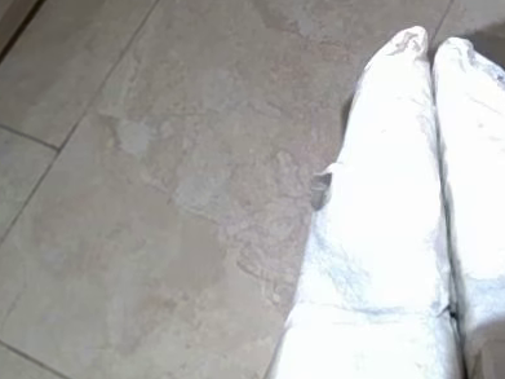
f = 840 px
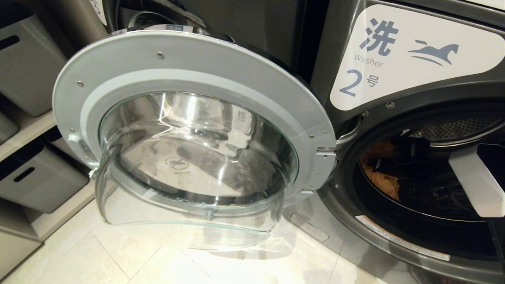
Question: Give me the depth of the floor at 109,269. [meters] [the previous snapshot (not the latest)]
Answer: 0.899 meters

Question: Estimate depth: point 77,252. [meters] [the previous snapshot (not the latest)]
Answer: 0.921 meters

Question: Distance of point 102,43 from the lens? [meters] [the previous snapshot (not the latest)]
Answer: 1.030 meters

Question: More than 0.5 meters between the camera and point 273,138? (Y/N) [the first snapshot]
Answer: Y

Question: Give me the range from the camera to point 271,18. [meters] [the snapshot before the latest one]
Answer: 0.964 meters

